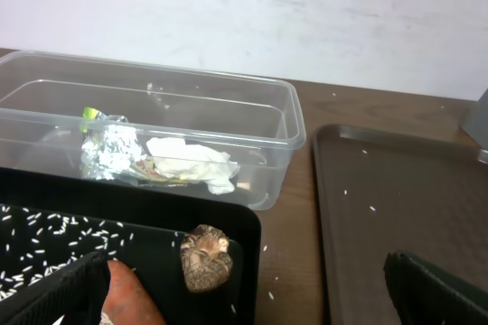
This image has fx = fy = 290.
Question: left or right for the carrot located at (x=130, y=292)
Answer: left

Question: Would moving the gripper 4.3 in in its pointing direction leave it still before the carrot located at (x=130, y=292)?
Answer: no

